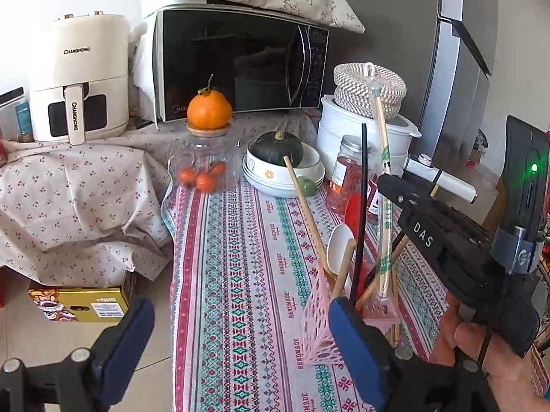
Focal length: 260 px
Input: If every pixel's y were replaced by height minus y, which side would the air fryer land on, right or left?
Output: Left.
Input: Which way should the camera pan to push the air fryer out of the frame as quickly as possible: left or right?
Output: Right.
